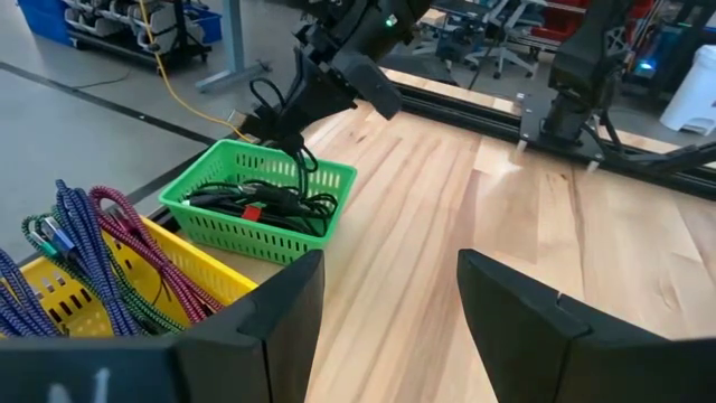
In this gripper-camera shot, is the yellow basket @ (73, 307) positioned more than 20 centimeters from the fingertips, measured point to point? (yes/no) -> Yes
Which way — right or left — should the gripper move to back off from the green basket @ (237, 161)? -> Right
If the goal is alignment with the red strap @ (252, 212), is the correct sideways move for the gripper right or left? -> Left
